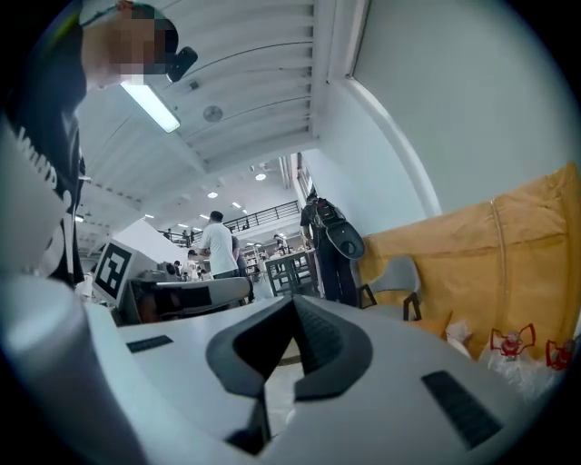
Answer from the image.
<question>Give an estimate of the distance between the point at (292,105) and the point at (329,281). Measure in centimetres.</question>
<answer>231.5</answer>
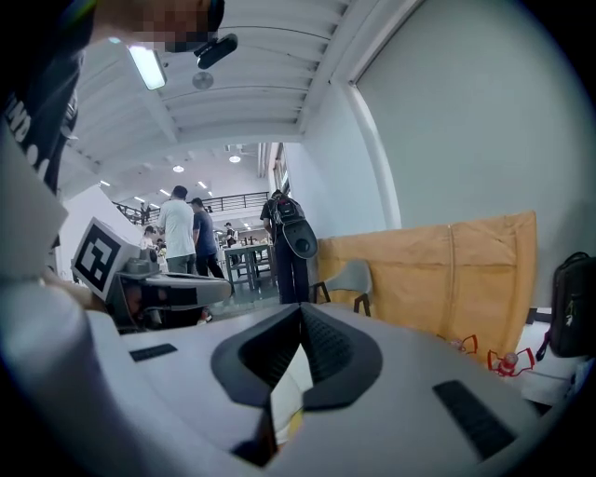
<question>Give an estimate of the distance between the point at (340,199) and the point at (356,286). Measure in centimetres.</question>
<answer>86.5</answer>
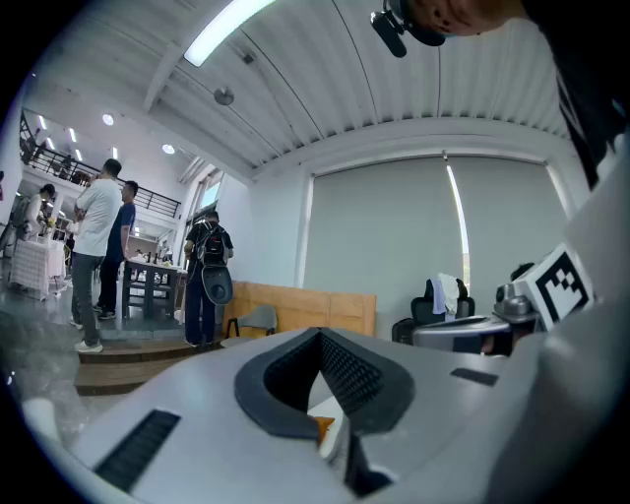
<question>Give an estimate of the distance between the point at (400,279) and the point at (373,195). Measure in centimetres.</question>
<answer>96.6</answer>
